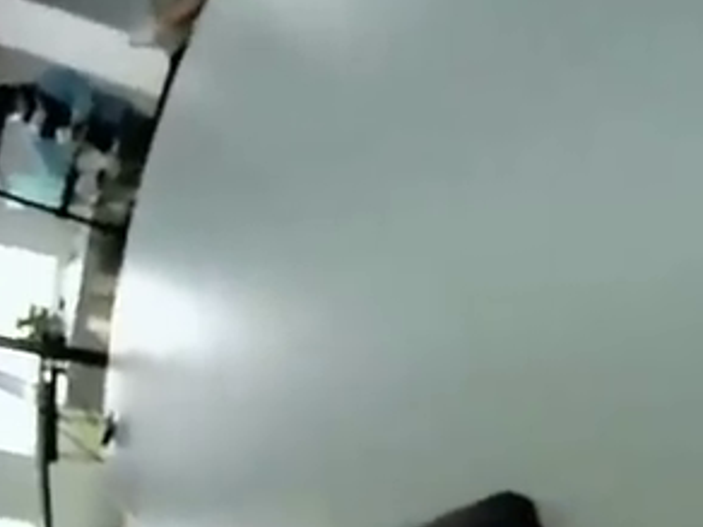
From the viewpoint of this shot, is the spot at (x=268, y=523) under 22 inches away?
Yes
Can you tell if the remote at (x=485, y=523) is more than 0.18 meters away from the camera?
No
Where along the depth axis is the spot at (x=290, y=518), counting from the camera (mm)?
227 millimeters
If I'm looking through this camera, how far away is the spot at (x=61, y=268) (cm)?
327.3 centimeters
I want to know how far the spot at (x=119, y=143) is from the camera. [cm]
238.2 centimeters
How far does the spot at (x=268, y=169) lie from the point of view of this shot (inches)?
13.5 inches
